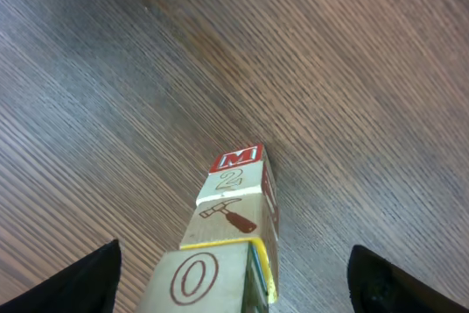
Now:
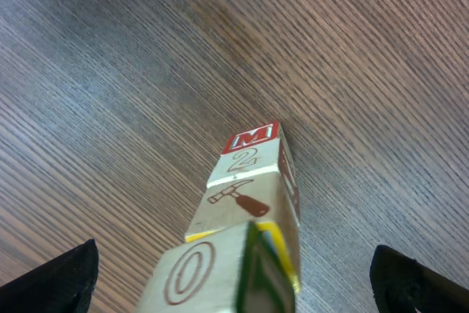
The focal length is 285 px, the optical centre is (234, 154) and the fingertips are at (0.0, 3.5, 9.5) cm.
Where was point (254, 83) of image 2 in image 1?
[241, 109]
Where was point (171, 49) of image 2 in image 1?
[167, 74]
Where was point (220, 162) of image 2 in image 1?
[209, 180]
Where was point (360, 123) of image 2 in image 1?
[335, 149]
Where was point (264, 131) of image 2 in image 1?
[249, 152]
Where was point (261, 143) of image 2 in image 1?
[246, 164]
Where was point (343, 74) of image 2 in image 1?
[321, 105]
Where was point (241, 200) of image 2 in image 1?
[231, 217]
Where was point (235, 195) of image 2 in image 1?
[225, 211]
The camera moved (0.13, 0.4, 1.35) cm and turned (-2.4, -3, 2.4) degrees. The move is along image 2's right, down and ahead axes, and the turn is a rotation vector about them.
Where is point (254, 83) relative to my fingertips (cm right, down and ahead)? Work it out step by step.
Same point in image 1: (241, 109)
Lens distortion: small
With the camera's turn undone = (241, 109) rotated by (2.4, 3, -2.4) degrees = (254, 96)
Parallax in y = 96 - 83 = 13 px
Pixels from centre = 96 - 154 = -58 px
Depth = (focal length * move down - pixels from centre * move ahead) / parallax = (285 * 0.4 - (-58) * 1.35) / 13 = (114 - (-78.3)) / 13 = 192.3 / 13 = 14.8 cm
Right of the camera = (x - centre x) * depth / focal length = (254 - 234) * 14.8 / 285 = 1.0 cm
Down from the camera = (y - centre y) * depth / focal length = (83 - 154) * 14.8 / 285 = -3.7 cm
From the fingertips = (right, down, depth) - fingertips = (1.0, -3.7, 14.8) - (0.0, 3.5, 9.5) = (1.0, -7.2, 5.3) cm
Between the fingers? no
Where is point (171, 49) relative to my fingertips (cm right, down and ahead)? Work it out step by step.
Same point in image 1: (167, 74)
Lens distortion: small
With the camera's turn undone = (167, 74) rotated by (2.4, 3, -2.4) degrees = (178, 65)
Parallax in y = 65 - 49 = 16 px
Pixels from centre = 65 - 154 = -89 px
Depth = (focal length * move down - pixels from centre * move ahead) / parallax = (285 * 0.4 - (-89) * 1.35) / 16 = (114 - (-120.15)) / 16 = 234.15 / 16 = 14.6 cm
Right of the camera = (x - centre x) * depth / focal length = (171 - 234) * 14.6 / 285 = -3.2 cm
Down from the camera = (y - centre y) * depth / focal length = (49 - 154) * 14.6 / 285 = -5.4 cm
From the fingertips = (right, down, depth) - fingertips = (-3.2, -5.4, 14.6) - (0.0, 3.5, 9.5) = (-3.2, -8.9, 5.1) cm
Between the fingers? no
